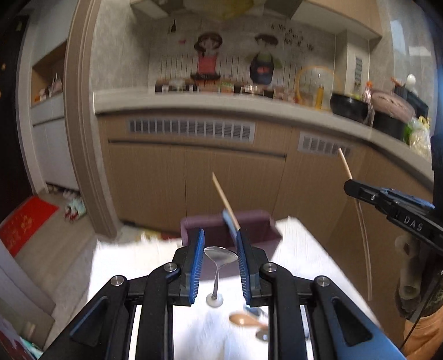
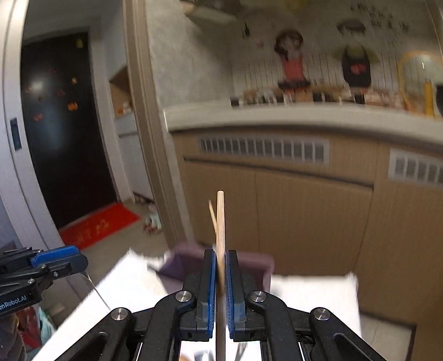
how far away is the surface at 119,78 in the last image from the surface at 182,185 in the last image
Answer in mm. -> The surface at 182,185 in the last image and the surface at 119,78 in the last image sit about 1576 millimetres from each other.
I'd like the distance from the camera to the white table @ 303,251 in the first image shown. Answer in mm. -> In camera coordinates, the white table @ 303,251 in the first image shown has a depth of 417 millimetres.
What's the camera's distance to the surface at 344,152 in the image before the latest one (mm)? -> Relative to the camera, the surface at 344,152 in the image before the latest one sits at a depth of 683 millimetres.
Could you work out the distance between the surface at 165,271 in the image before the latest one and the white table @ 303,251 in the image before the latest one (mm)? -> A string stretched from the surface at 165,271 in the image before the latest one to the white table @ 303,251 in the image before the latest one would measure 452 millimetres.
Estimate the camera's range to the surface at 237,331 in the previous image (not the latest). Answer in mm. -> The range from the camera to the surface at 237,331 in the previous image (not the latest) is 234 millimetres.
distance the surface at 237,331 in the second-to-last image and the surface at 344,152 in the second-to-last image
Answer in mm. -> Taking depth into account, the surface at 237,331 in the second-to-last image and the surface at 344,152 in the second-to-last image are 813 millimetres apart.
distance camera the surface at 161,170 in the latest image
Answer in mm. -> Looking through the camera, the surface at 161,170 in the latest image is about 1078 millimetres away.
